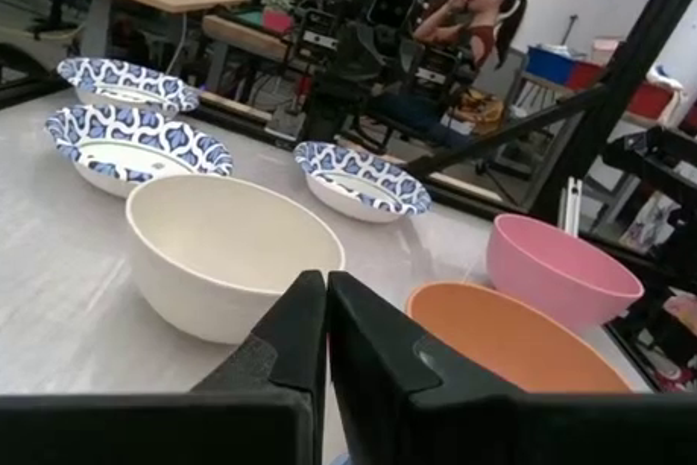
Were the top pink bowl at pixel [559, 275] exchanged with an item placed at the very middle of the picture, in which direction, left or right, would the item be carried? right
Suppose you trimmed away the left half of the picture. Would most of the top pink bowl at pixel [559, 275] remain? yes
